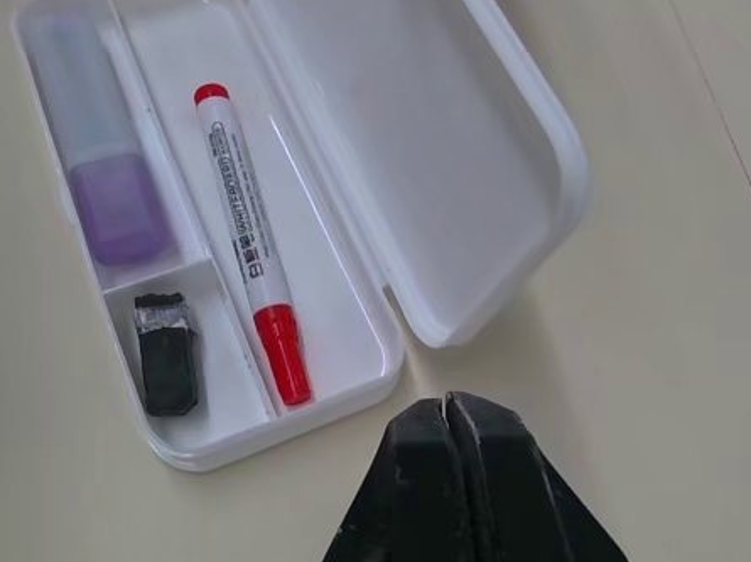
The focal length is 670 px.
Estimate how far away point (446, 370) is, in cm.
23.7
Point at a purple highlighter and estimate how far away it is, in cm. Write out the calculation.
Pixel: (115, 196)
Endpoints: (57, 151), (133, 127)
Span in pixels = √((133 − 57)² + (151 − 127)²) = 80 px
Actual span ≈ 2.9 cm
Distance = focal length × actual span / span in pixels = 670 × 2.9 / 80 = 24.3 cm
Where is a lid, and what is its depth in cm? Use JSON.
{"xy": [449, 147], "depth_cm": 18.4}
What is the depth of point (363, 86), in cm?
21.9
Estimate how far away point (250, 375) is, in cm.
22.8
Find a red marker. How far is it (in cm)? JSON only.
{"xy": [240, 189], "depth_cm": 24.2}
